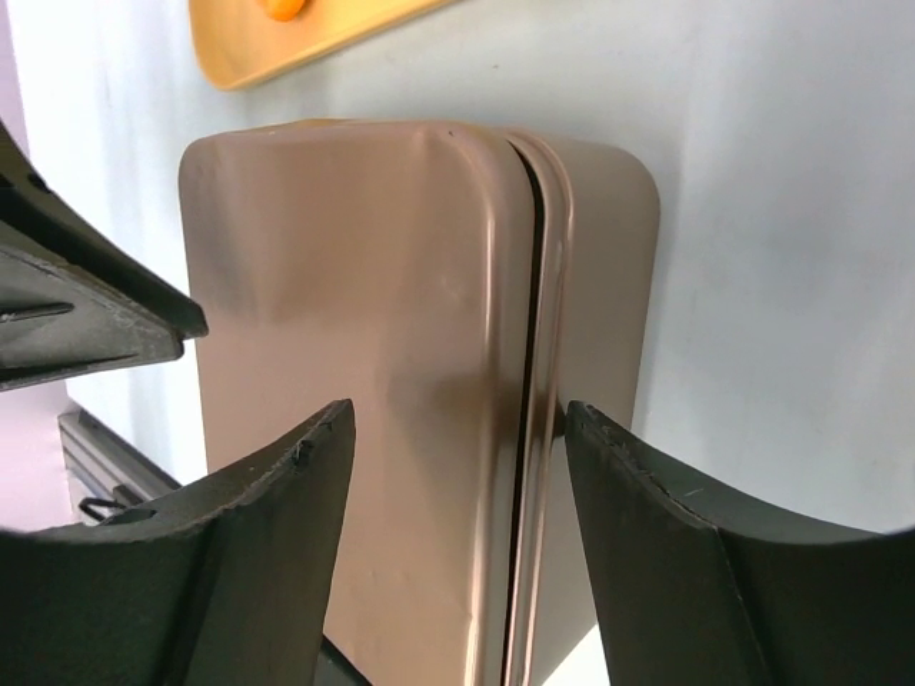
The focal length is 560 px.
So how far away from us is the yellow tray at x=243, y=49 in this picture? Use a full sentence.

Relative to the camera, the yellow tray at x=243, y=49 sits at a depth of 289 millimeters.

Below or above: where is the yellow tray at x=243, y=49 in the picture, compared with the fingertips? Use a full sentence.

In the picture, the yellow tray at x=243, y=49 is above the fingertips.

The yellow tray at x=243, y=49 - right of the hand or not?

no

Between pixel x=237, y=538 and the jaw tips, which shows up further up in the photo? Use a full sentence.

The jaw tips are further up in the photo.

